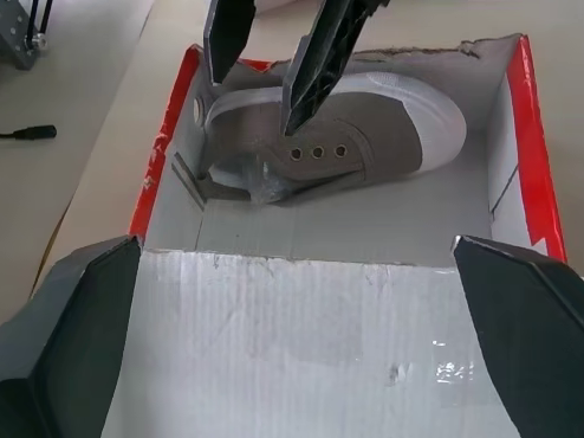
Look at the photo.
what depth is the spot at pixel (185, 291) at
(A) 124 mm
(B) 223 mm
B
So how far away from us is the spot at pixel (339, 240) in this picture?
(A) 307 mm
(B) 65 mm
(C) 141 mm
A
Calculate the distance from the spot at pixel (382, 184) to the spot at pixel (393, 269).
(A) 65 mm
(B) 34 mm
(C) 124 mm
C
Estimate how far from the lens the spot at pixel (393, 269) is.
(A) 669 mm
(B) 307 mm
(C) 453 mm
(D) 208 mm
D
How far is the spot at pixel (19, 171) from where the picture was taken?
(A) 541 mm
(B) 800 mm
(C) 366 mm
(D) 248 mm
C
